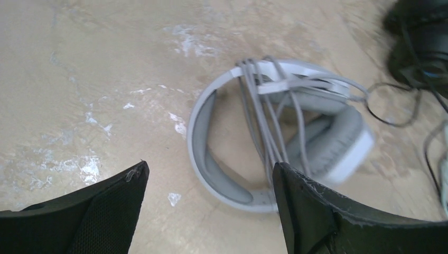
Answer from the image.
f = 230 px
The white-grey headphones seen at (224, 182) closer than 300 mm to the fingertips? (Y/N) Y
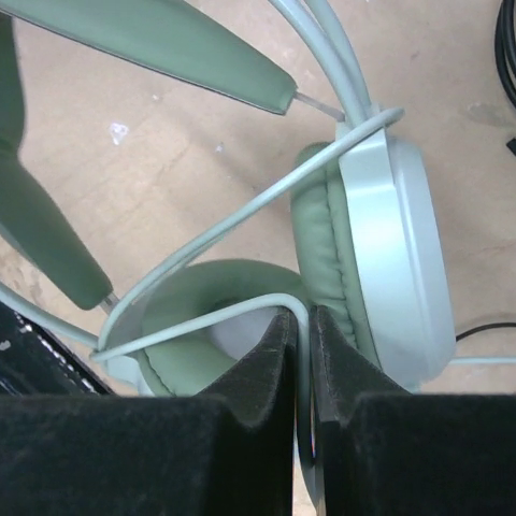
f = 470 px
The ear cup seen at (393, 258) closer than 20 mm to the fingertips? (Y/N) N
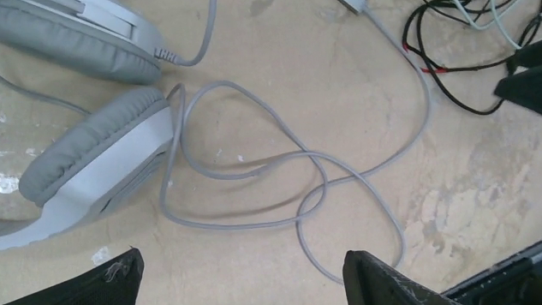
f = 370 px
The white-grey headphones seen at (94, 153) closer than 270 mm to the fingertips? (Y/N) Y
